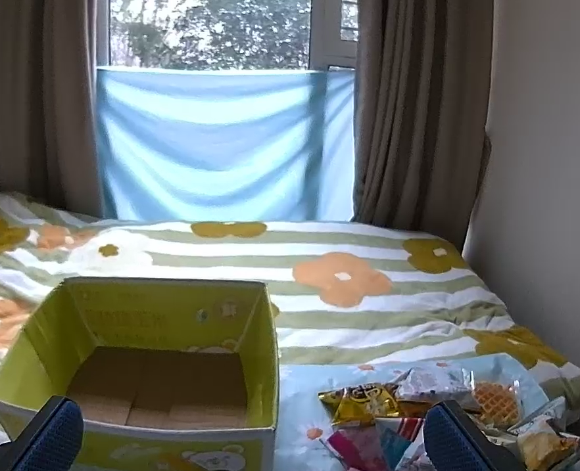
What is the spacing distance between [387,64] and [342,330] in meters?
0.986

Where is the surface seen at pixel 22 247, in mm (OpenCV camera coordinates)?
(-874, 15, 1127)

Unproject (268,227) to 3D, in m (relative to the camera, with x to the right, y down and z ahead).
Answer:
(-0.075, -0.029, 1.431)

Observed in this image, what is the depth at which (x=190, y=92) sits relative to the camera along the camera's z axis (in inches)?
60.87

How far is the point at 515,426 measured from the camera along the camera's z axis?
460 mm

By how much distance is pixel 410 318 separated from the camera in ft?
3.389

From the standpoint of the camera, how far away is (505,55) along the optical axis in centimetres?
124.4

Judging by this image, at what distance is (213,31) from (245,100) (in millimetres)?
328

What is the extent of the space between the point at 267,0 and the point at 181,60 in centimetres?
43.2

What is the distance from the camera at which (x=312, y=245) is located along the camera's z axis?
4.399 feet

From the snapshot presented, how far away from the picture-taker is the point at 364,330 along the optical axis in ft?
3.217

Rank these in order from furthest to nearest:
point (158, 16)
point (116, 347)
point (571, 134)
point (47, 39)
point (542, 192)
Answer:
1. point (158, 16)
2. point (47, 39)
3. point (542, 192)
4. point (571, 134)
5. point (116, 347)

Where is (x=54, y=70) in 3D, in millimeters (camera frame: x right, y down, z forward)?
(-876, -669, 1281)

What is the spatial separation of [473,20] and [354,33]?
49.3cm

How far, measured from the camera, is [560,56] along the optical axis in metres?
0.948

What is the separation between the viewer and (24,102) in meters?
1.315

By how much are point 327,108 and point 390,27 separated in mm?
444

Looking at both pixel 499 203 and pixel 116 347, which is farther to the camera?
pixel 499 203

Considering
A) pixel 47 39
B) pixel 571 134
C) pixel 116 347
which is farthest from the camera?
pixel 47 39

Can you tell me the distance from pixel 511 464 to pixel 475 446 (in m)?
0.012

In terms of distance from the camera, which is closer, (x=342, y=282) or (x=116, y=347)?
(x=116, y=347)

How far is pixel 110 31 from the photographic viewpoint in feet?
4.686

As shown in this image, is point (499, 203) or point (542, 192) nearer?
point (542, 192)
